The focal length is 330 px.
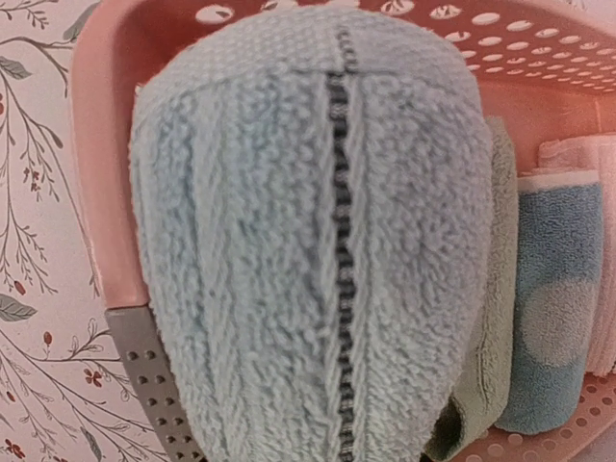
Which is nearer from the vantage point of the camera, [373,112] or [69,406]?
[373,112]

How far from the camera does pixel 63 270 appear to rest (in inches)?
5.00

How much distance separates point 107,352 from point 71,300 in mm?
32

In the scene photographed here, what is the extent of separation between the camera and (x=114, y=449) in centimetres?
14.8

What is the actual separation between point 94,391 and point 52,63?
0.563 ft

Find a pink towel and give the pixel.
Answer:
[577, 155]

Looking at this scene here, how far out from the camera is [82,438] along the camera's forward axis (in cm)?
14.3

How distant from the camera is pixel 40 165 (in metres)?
0.116

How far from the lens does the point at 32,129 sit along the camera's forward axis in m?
0.112

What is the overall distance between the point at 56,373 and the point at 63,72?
15.9 centimetres

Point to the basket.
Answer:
[95, 192]

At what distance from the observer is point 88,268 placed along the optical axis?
0.130 m

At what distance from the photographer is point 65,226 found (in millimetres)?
124

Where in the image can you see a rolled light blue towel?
(289, 242)

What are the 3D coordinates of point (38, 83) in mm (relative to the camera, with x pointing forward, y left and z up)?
(109, 129, 69)

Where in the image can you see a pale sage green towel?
(480, 386)

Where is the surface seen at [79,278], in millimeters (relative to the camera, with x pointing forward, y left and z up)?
(130, 110, -24)

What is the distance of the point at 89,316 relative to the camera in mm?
133

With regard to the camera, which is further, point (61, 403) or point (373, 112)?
point (61, 403)
